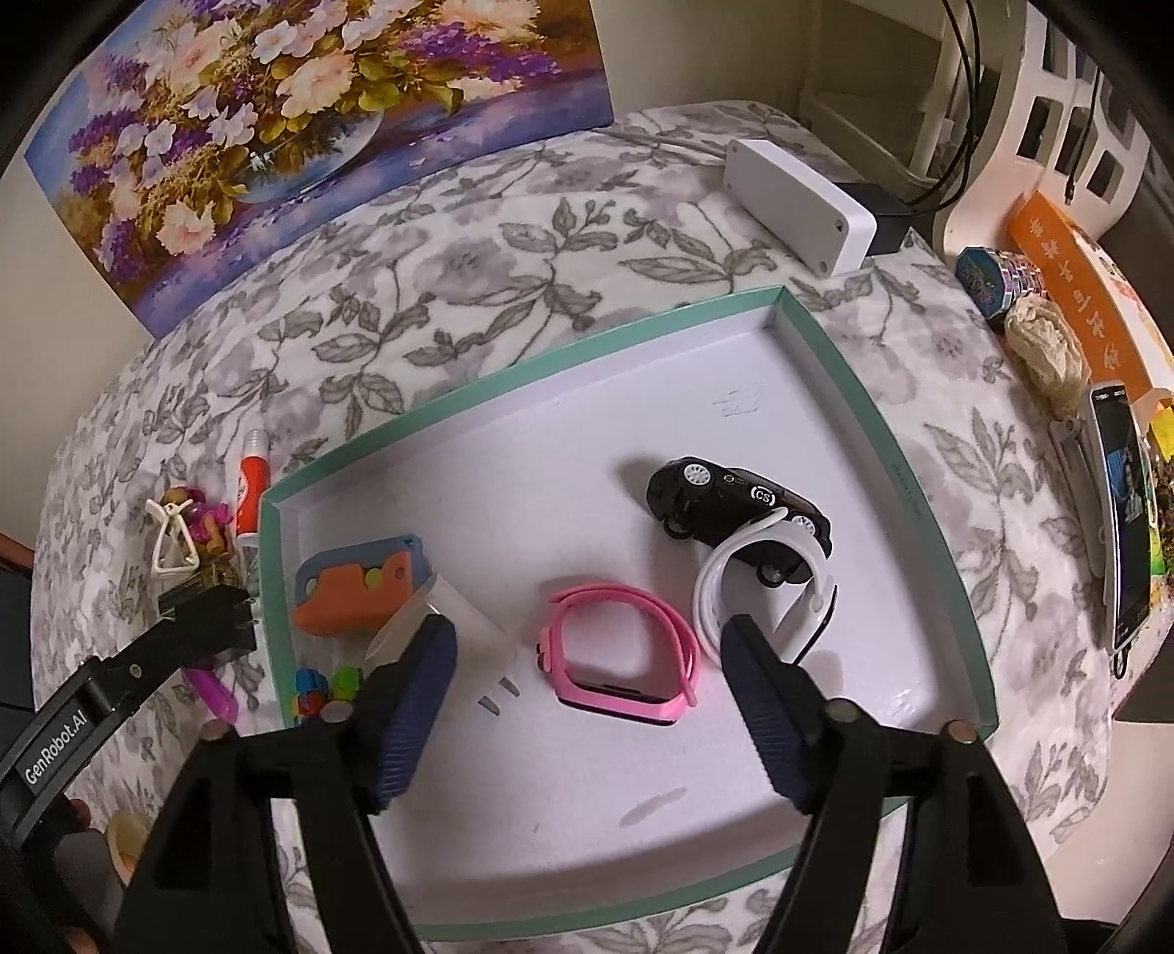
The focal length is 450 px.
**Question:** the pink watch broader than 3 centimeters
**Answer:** Yes.

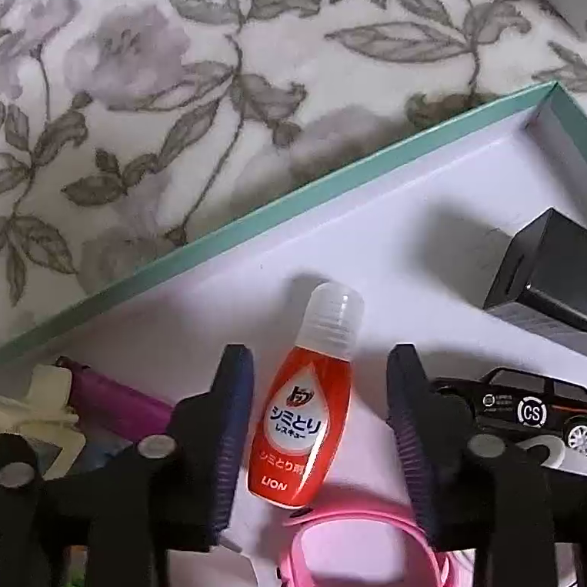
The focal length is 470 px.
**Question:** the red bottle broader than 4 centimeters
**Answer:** No.

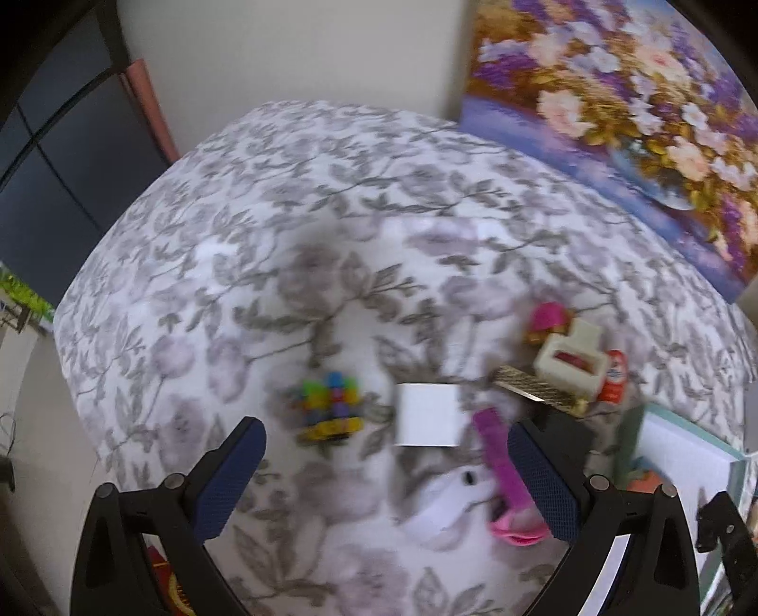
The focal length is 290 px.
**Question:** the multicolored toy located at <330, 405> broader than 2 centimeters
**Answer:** Yes.

